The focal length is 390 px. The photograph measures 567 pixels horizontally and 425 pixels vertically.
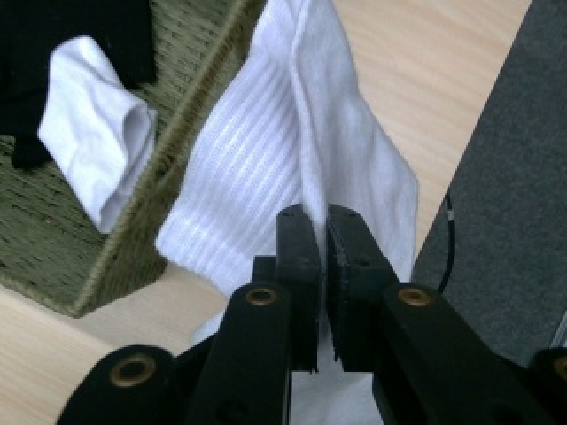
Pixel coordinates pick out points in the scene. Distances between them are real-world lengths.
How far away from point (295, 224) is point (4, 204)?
0.973 feet

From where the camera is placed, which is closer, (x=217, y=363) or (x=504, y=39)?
(x=217, y=363)

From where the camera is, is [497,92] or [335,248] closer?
[335,248]

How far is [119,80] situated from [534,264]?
1023 mm

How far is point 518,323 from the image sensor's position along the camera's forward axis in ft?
3.115

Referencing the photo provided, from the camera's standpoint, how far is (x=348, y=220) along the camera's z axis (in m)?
0.101

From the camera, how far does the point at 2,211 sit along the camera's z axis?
280 millimetres

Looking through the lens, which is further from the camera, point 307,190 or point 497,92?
point 497,92

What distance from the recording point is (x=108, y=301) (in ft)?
0.713

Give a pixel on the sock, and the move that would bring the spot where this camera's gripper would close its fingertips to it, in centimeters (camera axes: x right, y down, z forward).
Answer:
(289, 149), offset (-0.7, -2.8, 1.8)

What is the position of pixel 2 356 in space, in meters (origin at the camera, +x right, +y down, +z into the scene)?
(-0.221, 0.114, 0.301)

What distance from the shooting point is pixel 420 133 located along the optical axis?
313 mm

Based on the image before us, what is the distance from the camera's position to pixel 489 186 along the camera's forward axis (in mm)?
954

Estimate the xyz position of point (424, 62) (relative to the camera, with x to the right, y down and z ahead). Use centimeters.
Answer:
(11.6, -12.4, 31.7)

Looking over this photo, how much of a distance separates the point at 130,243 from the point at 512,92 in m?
1.051

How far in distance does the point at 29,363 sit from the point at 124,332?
0.260 ft

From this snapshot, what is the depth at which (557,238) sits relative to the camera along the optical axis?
0.954m

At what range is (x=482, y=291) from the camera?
37.39 inches
